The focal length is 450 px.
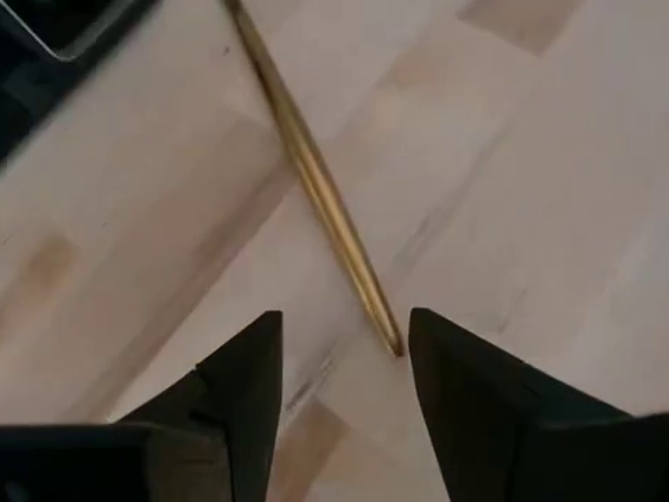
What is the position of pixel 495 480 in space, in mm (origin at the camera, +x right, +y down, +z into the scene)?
(24, 34, 69)

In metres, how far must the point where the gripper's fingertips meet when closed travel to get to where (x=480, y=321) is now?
0.038

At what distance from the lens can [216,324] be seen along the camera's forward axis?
0.130 m

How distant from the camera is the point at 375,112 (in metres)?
0.145

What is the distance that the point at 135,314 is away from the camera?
13.3cm

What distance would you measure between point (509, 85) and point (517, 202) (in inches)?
1.54

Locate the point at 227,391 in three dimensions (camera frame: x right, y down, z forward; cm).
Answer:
(-1.6, 2.1, 6.5)

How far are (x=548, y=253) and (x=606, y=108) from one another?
0.162ft

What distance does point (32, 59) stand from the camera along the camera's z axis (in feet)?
0.507

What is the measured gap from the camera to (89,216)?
0.473ft

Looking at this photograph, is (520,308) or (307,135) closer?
(520,308)

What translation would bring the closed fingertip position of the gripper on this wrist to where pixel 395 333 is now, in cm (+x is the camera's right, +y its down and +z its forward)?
(1.3, 0.4, 1.5)

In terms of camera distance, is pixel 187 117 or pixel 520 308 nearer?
pixel 520 308

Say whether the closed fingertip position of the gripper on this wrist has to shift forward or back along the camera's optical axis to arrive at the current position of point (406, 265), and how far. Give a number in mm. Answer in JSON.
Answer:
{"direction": "forward", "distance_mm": 20}

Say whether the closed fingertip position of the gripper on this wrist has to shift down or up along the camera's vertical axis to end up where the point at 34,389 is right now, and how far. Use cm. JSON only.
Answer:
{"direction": "down", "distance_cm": 2.3}

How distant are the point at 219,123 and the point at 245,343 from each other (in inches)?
3.62

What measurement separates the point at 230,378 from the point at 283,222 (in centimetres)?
7.3

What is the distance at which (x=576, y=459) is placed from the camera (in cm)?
5.2

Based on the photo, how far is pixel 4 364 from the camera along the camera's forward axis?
0.433 ft

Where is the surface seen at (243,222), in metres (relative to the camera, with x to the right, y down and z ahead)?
(-0.028, -0.009, 0.138)

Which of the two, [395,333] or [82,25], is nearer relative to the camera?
[395,333]

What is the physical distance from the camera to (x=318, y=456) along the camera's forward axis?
0.117 metres

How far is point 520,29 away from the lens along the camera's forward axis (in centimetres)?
14.9

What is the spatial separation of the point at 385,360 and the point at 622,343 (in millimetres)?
60
